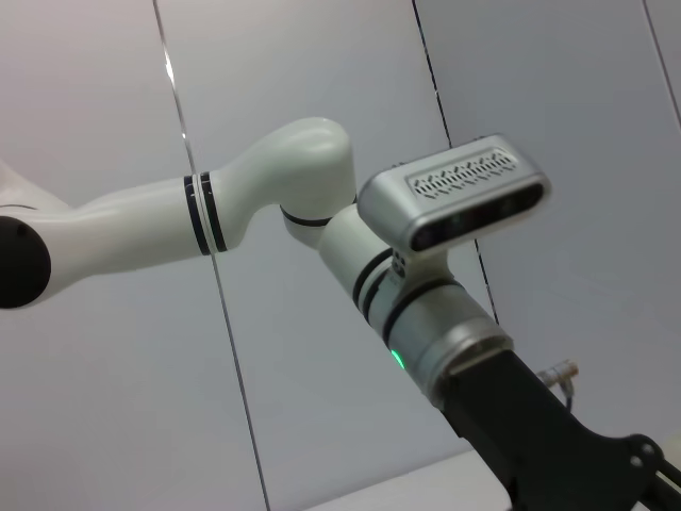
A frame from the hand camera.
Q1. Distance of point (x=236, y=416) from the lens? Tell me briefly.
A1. Point (x=236, y=416) sits 0.861 m from the camera.

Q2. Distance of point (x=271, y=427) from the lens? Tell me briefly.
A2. Point (x=271, y=427) sits 0.873 m from the camera.

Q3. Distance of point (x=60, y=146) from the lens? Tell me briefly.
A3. Point (x=60, y=146) sits 0.844 m from the camera.

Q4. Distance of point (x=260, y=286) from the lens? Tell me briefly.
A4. Point (x=260, y=286) sits 0.893 m from the camera.

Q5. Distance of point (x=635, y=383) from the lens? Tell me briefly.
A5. Point (x=635, y=383) sits 0.762 m from the camera.

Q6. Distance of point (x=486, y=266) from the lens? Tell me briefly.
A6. Point (x=486, y=266) sits 0.989 m from the camera.

